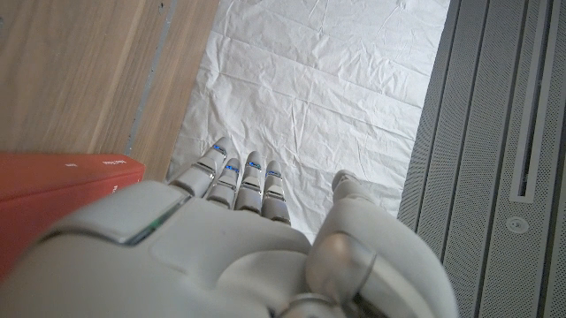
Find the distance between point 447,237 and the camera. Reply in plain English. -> The z-distance from the camera to point 447,237 is 120.1cm.
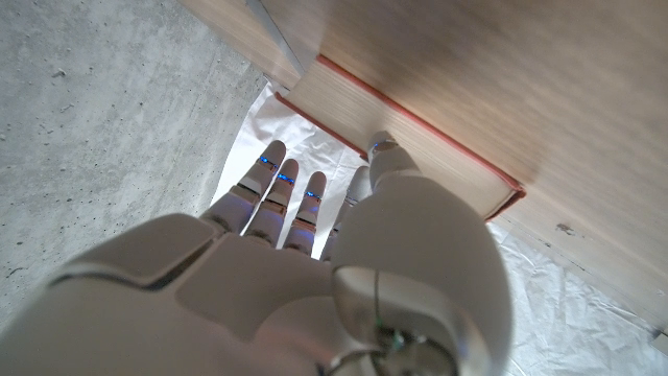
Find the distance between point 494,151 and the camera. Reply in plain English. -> The z-distance from the camera to point 494,151 is 12.1cm.
